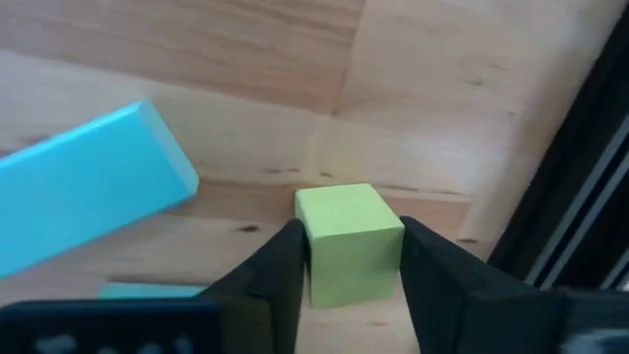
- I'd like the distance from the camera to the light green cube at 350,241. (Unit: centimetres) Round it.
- 9 cm.
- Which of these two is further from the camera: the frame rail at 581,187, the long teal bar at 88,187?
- The frame rail.
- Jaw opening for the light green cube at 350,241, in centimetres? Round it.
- 3 cm.
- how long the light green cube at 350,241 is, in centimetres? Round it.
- 4 cm.
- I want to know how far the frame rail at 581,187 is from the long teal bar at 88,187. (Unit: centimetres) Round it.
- 18 cm.
